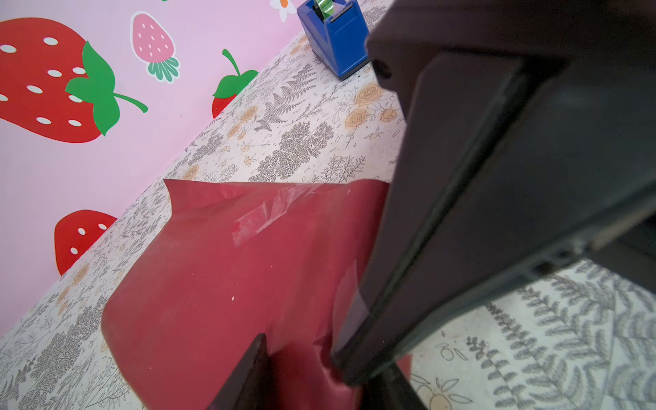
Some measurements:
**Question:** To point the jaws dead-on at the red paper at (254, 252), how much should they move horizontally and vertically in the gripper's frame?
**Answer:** That's 3.4cm left and 1.4cm up.

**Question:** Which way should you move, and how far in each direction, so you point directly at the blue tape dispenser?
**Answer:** The offset is 2.3cm right and 16.0cm up.

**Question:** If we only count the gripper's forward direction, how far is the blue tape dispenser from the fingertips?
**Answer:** 29.4cm along the approach axis.

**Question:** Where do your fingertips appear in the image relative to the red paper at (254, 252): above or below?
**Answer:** The fingertips appear below the red paper at (254, 252) in the image.

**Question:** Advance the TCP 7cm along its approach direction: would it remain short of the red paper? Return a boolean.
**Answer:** False

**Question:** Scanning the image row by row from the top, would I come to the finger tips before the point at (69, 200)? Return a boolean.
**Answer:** False.

